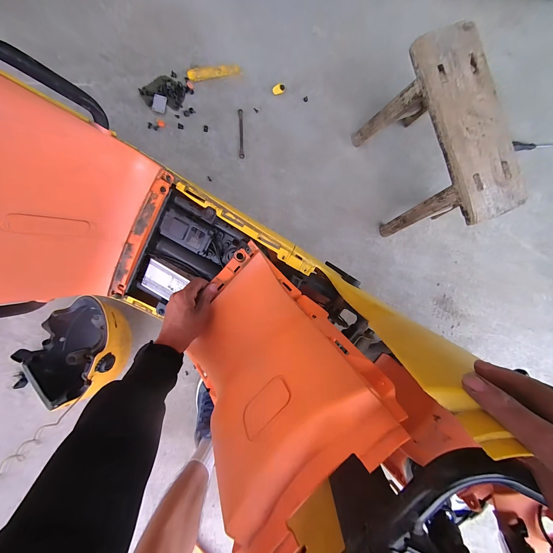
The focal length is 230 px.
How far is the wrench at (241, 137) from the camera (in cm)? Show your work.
Edges: (240, 108), (241, 159)
True size parallel to the image plane ≈ 15.1 cm
Size in the image = √((241 - 240)² + (159 - 108)²) = 51 px
Distance = focal length · true size / size in the image = 230 · 15.1 / 51 = 68.1 cm
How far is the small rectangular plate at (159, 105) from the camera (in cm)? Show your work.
Edges: (161, 95), (158, 113)
True size parallel to the image plane ≈ 5.3 cm
Size in the image = √((161 - 158)² + (113 - 95)²) = 18 px
Distance = focal length · true size / size in the image = 230 · 5.3 / 18 = 67.7 cm
